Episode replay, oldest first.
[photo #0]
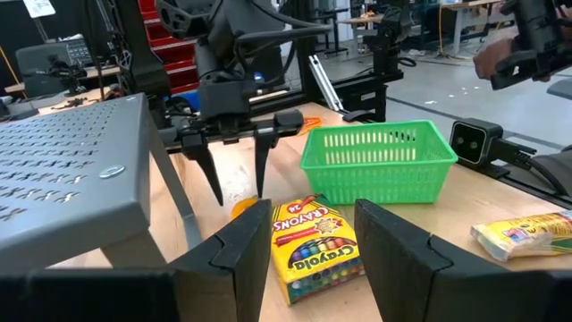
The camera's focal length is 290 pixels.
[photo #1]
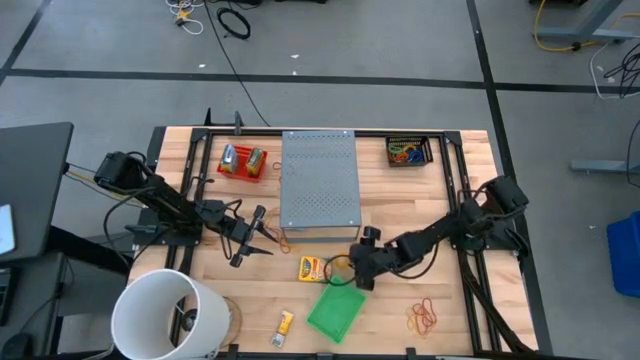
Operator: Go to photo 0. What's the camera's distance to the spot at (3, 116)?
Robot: 1527 millimeters.
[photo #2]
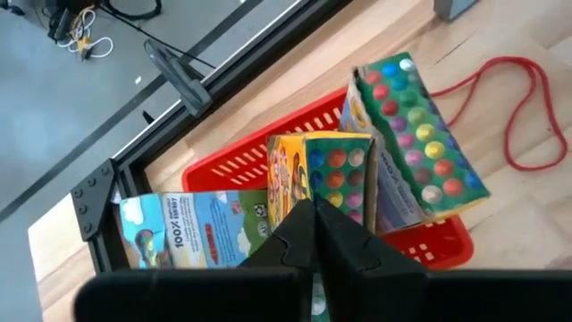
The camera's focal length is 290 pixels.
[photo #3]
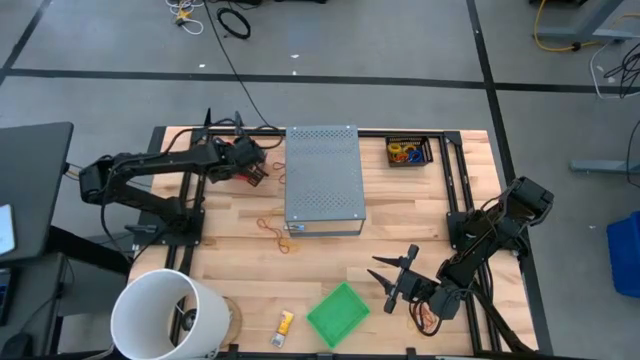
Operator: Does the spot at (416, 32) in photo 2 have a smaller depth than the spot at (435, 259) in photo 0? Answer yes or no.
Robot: No.
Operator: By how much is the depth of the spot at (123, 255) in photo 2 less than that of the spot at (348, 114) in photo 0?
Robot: 286 millimeters.
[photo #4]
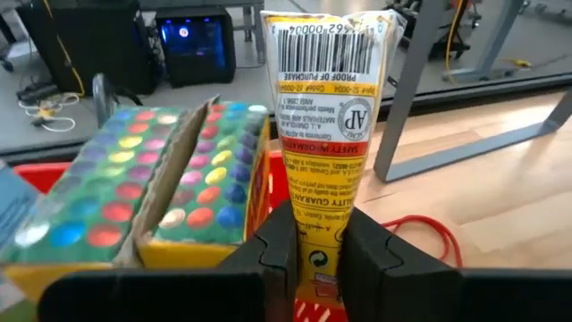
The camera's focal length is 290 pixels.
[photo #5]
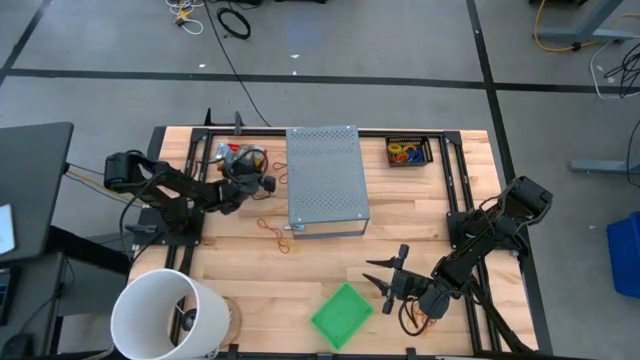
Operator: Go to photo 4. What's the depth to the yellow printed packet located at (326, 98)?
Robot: 73 millimeters.
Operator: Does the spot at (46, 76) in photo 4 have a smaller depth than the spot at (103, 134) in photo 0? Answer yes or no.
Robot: No.
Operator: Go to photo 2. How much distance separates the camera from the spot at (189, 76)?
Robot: 275 millimeters.
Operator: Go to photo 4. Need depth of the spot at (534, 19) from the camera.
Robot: 2973 millimeters.
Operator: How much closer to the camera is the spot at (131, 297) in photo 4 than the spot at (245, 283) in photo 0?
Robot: 34 millimeters.
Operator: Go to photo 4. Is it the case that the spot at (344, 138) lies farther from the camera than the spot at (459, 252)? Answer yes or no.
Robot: No.
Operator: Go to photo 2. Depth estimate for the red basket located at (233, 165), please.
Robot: 219 millimeters.
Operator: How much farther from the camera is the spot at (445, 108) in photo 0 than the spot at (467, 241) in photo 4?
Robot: 2589 millimeters.
